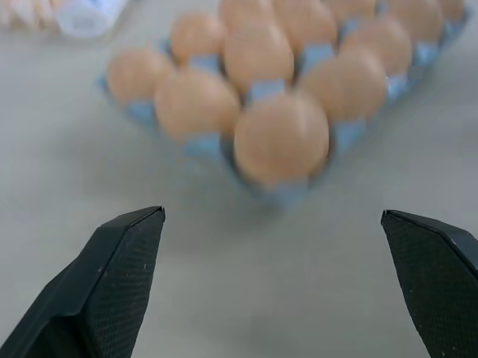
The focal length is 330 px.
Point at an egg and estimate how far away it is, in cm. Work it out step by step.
Pixel: (281, 132)
Edges: (233, 151), (328, 128)
Size in pixels = sqrt((328 - 233)^2 + (151 - 128)^2) = 98 px
True size ≈ 4.3 cm
Distance from the camera = focal length * true size / size in pixels = 330 * 4.3 / 98 = 14.5 cm
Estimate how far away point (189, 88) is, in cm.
15.4
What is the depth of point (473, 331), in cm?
6.1
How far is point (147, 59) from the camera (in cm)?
17.3
